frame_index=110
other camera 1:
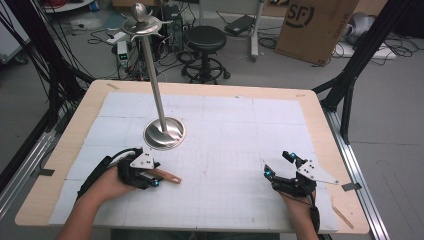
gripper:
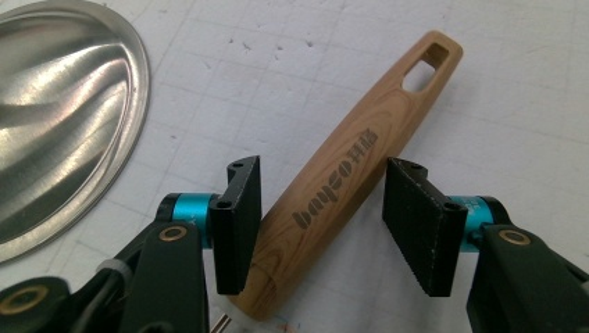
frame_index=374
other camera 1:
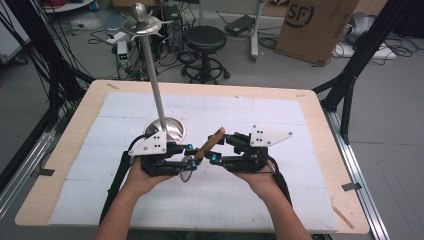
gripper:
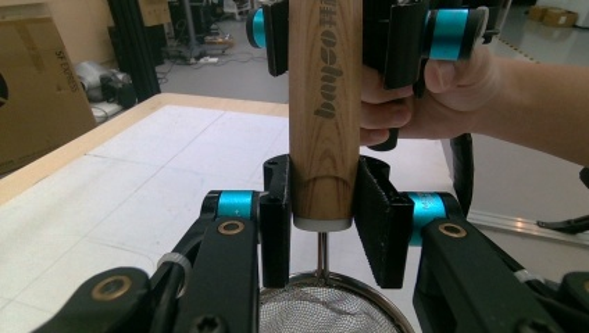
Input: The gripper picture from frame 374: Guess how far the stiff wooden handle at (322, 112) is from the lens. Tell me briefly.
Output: Depth: 8.6cm.
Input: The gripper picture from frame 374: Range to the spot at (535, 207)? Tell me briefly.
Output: Around 135.4cm.
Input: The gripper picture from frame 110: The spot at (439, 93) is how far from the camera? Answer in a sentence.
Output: That's 11.5cm.
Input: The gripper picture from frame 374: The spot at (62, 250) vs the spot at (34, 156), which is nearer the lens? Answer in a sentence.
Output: The spot at (62, 250) is closer.
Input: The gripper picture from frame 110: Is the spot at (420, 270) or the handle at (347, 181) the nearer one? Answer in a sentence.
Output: The spot at (420, 270) is the nearer one.
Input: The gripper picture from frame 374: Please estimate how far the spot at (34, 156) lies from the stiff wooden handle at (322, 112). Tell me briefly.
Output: Around 202.2cm, point to point.
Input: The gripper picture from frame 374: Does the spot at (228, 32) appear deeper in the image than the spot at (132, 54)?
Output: Yes.
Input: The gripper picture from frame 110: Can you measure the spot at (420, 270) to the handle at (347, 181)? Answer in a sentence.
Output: It comes to 3.7cm.
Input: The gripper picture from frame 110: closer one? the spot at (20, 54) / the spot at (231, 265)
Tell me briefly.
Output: Looks like the spot at (231, 265).
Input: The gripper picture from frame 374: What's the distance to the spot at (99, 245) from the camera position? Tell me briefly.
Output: About 29.5cm from the camera.
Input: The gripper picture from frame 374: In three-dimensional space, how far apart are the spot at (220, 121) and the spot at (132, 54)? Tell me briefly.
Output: About 98.0cm, straight-line.
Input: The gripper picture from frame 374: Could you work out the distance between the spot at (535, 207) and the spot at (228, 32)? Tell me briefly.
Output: Best guess: 414.7cm.
